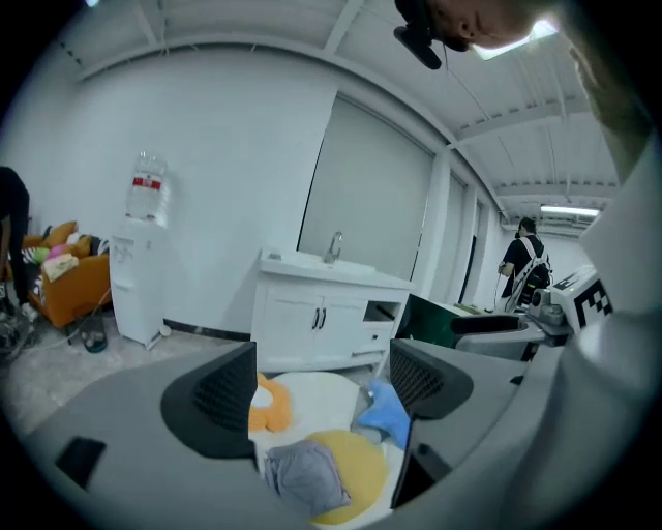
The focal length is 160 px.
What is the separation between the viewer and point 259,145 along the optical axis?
94.3 centimetres

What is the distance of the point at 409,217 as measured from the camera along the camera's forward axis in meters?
1.695

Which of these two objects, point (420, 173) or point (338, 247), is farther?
point (420, 173)

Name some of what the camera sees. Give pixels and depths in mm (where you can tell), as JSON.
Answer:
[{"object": "white sink cabinet", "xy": [329, 317], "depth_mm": 833}, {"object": "water dispenser", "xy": [140, 259]}]

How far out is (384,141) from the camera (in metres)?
1.398

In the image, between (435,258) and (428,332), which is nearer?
(428,332)

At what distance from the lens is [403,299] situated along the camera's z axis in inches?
39.96

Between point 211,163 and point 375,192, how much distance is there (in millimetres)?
1472

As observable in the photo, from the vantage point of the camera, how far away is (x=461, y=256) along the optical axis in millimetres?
2145

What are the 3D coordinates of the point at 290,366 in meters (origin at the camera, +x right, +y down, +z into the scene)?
(-0.214, 0.586, 0.797)

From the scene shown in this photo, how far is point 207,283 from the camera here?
1.000 m

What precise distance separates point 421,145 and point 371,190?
44.29 inches

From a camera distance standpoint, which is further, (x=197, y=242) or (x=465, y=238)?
(x=465, y=238)

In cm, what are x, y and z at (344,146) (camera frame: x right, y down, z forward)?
(16.7, -113.3, 127.4)

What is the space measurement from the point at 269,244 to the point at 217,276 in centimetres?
46.0

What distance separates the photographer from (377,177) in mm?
1449

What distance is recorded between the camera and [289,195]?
1.103 metres

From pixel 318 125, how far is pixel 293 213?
802 mm
